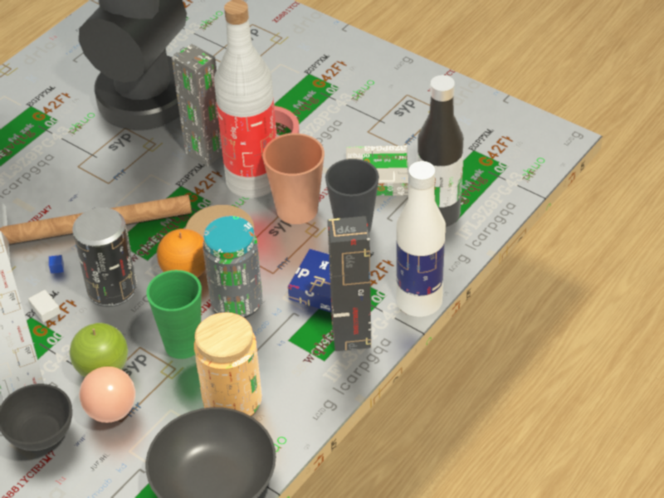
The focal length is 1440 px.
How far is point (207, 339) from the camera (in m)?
1.66
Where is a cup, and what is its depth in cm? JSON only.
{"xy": [297, 187], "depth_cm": 190.2}
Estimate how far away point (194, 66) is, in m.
1.93
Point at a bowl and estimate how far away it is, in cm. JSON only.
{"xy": [211, 456], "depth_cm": 170.2}
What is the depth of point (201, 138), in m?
2.01
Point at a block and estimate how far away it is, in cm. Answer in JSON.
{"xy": [56, 264], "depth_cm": 190.4}
